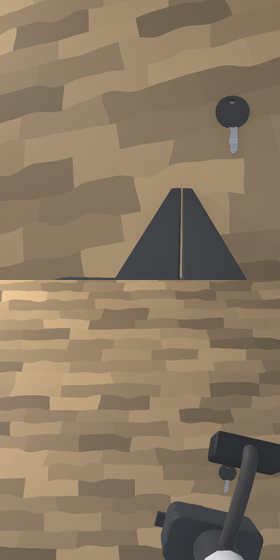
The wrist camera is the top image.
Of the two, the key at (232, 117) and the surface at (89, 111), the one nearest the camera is the key at (232, 117).
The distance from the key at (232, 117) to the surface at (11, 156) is 18.1 cm.
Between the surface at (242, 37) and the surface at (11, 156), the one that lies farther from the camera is the surface at (11, 156).
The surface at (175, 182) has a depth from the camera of 16.5 cm.
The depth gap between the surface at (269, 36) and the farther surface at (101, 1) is 6.0 cm.
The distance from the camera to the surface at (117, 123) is 19.1 cm.
